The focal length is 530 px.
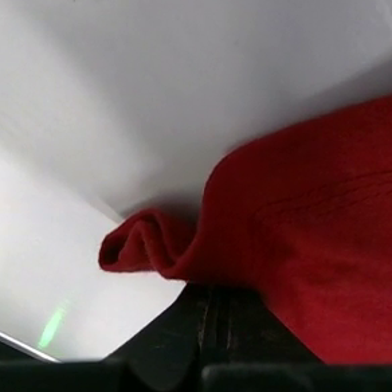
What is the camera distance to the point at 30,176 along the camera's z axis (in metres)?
0.134

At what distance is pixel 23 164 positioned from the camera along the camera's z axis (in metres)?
0.130

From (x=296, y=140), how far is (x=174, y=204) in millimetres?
41

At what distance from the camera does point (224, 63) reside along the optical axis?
0.088 m

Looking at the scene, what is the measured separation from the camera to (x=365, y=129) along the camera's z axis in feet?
0.293

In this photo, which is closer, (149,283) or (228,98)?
(228,98)

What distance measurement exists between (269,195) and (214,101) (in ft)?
0.080

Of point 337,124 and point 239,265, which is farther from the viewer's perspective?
point 239,265

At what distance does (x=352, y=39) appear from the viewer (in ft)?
0.253

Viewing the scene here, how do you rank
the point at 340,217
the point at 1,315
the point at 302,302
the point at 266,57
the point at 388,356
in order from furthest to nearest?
1. the point at 1,315
2. the point at 388,356
3. the point at 302,302
4. the point at 340,217
5. the point at 266,57

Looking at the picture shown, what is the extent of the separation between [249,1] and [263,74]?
0.044ft

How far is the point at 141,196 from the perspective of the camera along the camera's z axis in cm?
12.8

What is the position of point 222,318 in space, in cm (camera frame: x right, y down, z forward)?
(0.5, 2.3, 9.8)

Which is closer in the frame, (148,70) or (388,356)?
(148,70)

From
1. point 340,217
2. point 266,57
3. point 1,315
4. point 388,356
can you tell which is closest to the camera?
point 266,57

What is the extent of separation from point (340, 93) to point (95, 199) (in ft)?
0.233

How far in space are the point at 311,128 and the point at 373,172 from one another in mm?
15

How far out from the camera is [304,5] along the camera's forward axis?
0.246ft

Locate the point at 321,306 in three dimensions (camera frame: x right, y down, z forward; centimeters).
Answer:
(3.4, 3.0, 14.0)

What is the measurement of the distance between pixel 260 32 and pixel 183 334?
0.169 ft

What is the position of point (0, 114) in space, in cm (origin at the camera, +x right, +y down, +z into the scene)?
(-4.1, -1.7, 11.6)

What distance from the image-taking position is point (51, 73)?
0.332 ft

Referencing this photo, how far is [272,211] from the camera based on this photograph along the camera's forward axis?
0.366 ft
